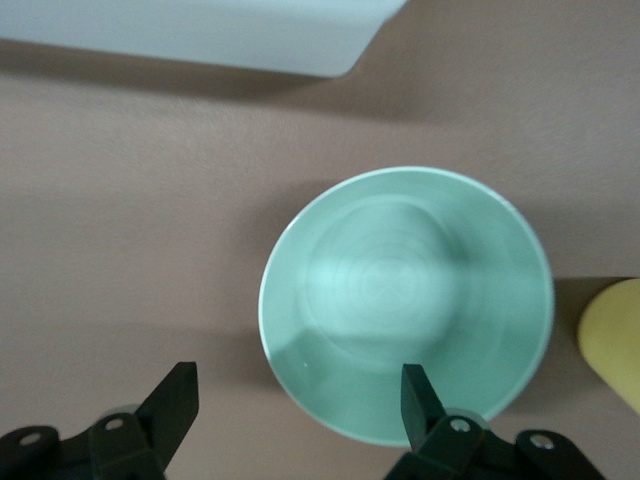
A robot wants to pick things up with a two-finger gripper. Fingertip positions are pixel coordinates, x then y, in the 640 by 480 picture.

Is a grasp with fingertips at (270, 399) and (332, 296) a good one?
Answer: Yes

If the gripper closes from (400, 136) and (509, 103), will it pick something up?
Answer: No

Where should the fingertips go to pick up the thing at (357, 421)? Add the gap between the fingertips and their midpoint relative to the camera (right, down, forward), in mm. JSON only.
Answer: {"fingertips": [[390, 348], [411, 438]], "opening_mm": 51, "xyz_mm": [39, 75, 193]}

